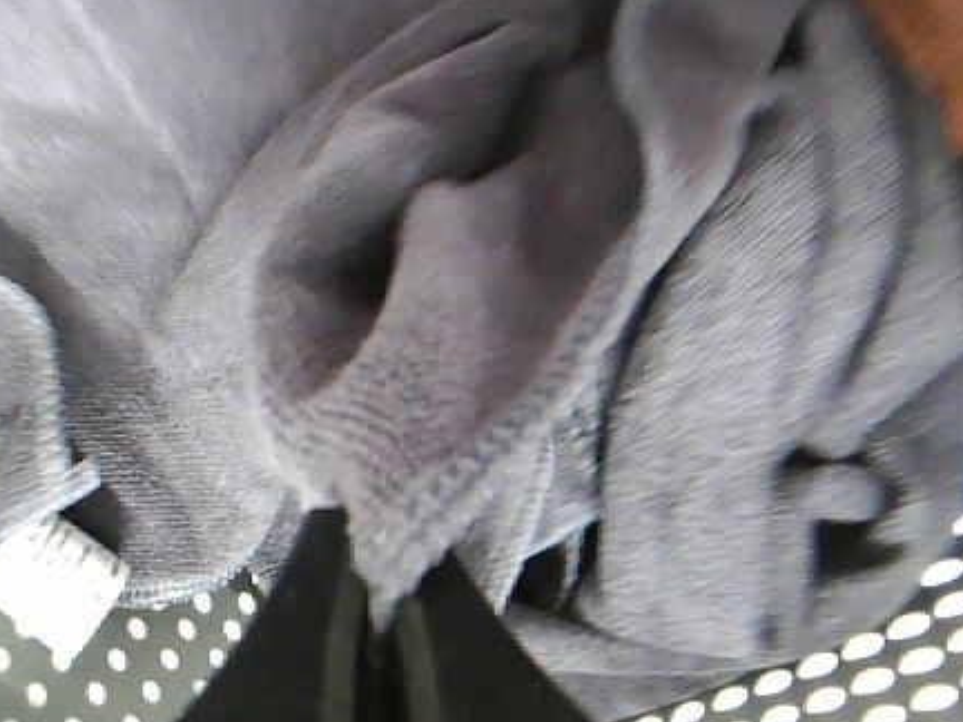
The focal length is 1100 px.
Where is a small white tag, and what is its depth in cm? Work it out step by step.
Position in the image: (47, 576)
Endpoints: (7, 540), (99, 621)
Apparent span = sqrt((99 - 7)^2 + (621 - 540)^2) = 123 px
Actual span: about 2.5 cm
Distance = focal length * actual span / apparent span = 1100 * 2.5 / 123 = 22.4 cm
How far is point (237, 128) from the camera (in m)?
0.25
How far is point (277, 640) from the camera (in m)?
0.09
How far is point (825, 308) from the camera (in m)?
0.21
